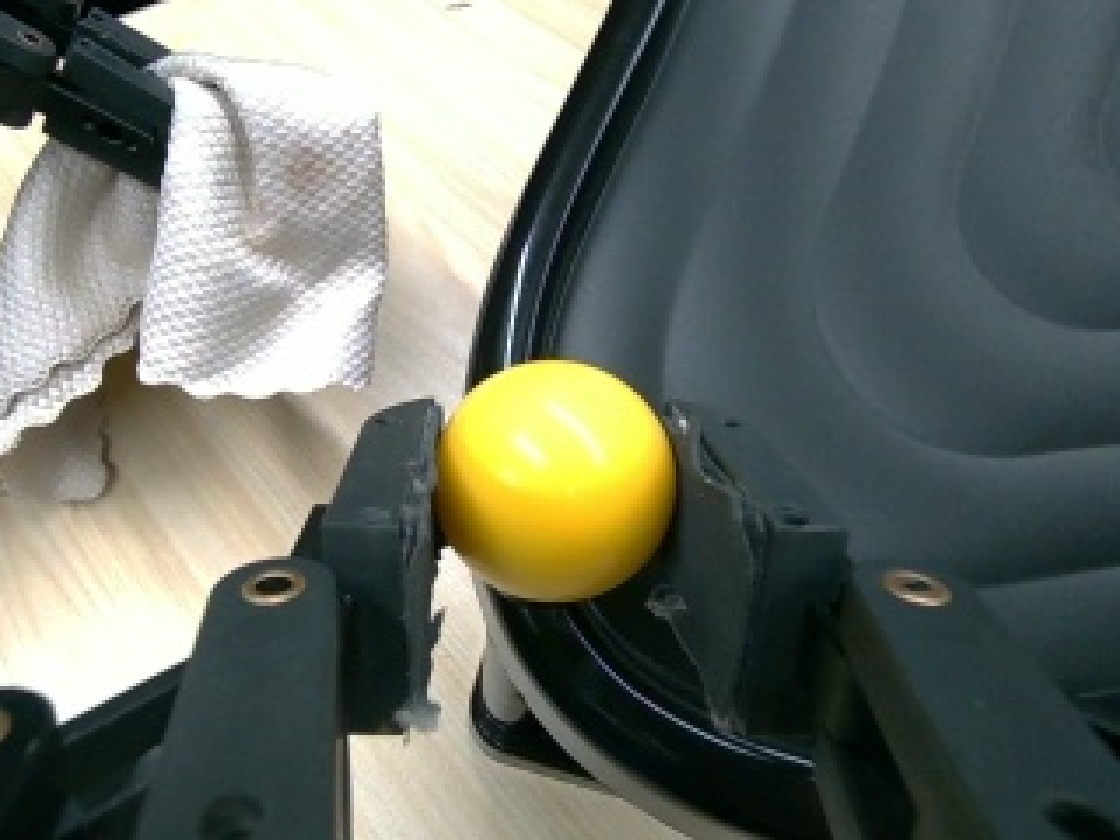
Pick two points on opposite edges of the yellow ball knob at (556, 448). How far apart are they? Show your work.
True size: about 3.5 cm
Opposite edges: (556, 362), (556, 600)
Size in the image = 600 - 362 = 238 px
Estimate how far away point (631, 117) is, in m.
0.164
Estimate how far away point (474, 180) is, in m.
0.341
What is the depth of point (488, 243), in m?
0.319
